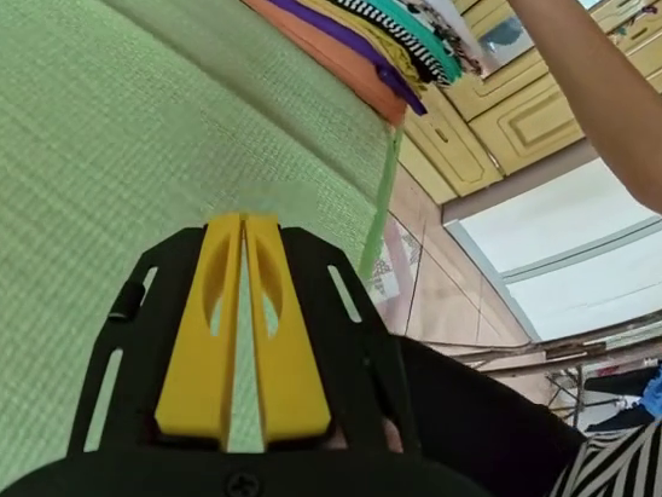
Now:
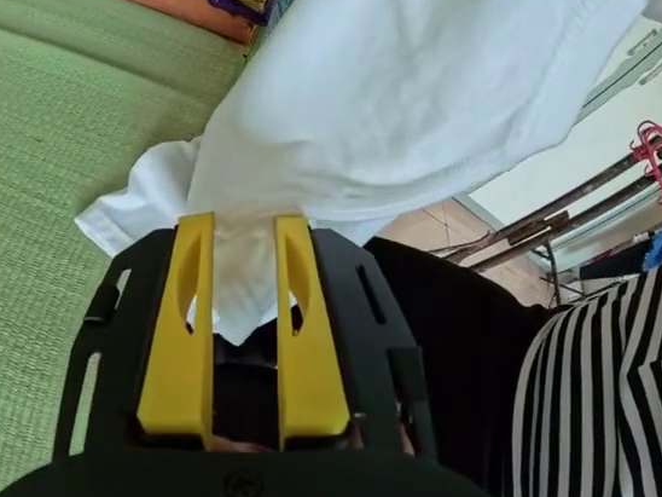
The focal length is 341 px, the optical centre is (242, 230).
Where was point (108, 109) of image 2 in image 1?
[278, 188]
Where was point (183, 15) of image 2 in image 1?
[346, 78]
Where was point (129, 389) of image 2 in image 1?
on the gripper
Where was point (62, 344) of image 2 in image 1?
hidden
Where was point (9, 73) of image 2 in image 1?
[164, 103]
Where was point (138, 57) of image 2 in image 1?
[304, 122]
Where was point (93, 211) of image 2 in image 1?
hidden
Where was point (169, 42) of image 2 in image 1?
[331, 109]
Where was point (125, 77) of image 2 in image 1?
[293, 148]
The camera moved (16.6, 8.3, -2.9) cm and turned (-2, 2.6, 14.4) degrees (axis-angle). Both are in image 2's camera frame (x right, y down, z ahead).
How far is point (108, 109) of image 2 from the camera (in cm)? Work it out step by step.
In image 1: (278, 188)
Lens distortion: too large to triangulate
Estimated depth ~ 36.9 cm
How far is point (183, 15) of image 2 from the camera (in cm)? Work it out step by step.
In image 1: (346, 78)
Lens distortion: too large to triangulate
Estimated depth ~ 49.8 cm
